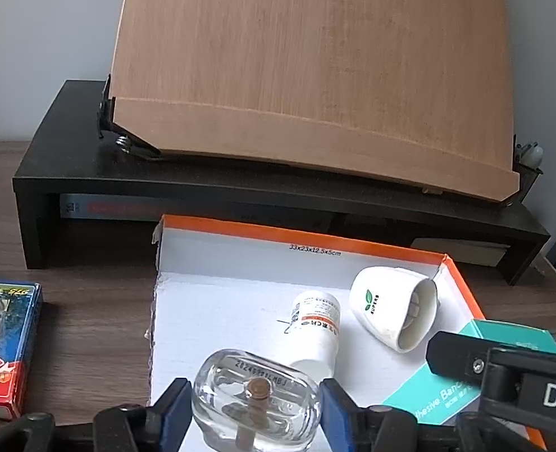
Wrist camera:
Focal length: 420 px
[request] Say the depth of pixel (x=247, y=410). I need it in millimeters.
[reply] 122 millimeters
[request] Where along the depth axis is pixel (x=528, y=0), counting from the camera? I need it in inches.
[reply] 17.4 inches
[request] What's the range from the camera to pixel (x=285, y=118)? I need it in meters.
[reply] 0.292 meters
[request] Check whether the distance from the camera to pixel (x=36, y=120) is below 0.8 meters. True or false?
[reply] true
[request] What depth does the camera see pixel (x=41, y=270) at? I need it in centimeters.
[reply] 26.4 centimeters
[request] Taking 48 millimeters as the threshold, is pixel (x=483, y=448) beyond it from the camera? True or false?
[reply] true
